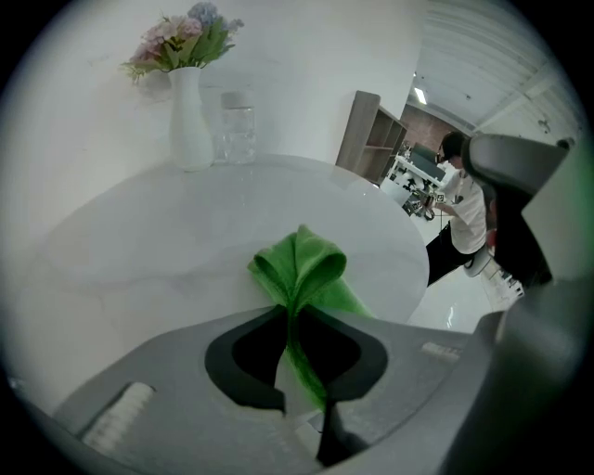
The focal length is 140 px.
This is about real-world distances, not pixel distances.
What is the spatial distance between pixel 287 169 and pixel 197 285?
0.278 m

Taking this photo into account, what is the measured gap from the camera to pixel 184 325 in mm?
90

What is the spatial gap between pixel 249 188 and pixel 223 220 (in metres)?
0.082

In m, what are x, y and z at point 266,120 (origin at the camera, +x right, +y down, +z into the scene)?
(-0.090, -0.385, 0.383)

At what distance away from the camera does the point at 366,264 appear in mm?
157

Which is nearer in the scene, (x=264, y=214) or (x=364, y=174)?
(x=264, y=214)

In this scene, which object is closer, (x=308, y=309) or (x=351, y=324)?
(x=351, y=324)

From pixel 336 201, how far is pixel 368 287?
0.153 metres

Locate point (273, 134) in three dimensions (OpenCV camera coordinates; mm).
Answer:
(-73, -362, 437)

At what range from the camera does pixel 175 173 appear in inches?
9.39

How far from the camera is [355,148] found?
665 millimetres

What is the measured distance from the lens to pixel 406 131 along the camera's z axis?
91.2 centimetres

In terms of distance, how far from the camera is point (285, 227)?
17.9cm

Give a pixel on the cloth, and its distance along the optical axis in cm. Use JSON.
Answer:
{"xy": [302, 270], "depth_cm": 10.9}

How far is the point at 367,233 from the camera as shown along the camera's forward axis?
7.68 inches

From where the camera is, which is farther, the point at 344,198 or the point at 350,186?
the point at 350,186

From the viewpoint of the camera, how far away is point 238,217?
0.179 m

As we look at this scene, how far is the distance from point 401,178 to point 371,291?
3.913m
